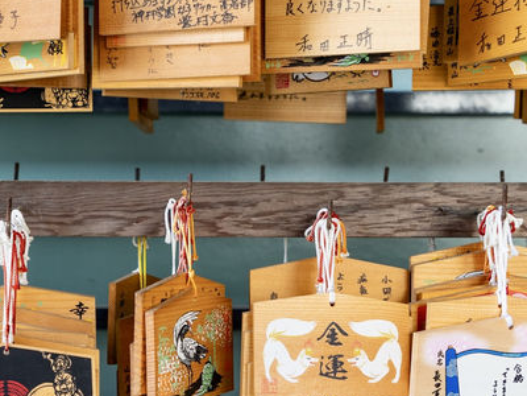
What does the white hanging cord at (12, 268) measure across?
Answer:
2.0 centimeters.
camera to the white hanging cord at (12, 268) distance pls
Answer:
81.6 centimeters.
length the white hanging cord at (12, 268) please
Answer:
10.4 centimeters.
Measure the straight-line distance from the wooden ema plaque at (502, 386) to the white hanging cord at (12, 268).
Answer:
37.2 centimeters.
